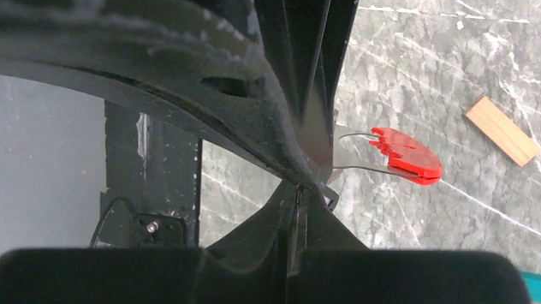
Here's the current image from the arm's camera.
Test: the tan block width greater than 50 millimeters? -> No
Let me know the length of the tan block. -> About 76 millimeters
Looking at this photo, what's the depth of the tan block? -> About 352 millimeters
